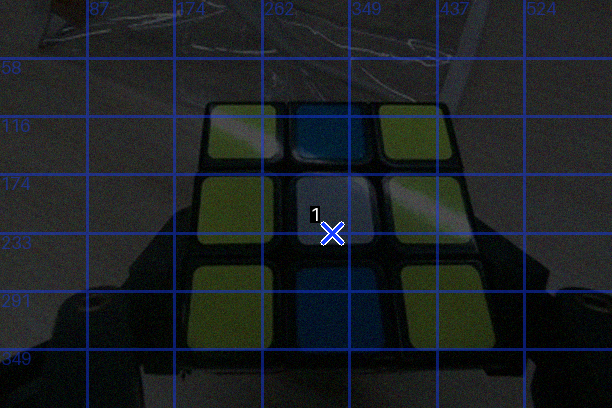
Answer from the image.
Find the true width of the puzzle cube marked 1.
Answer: Looks like 50 mm.
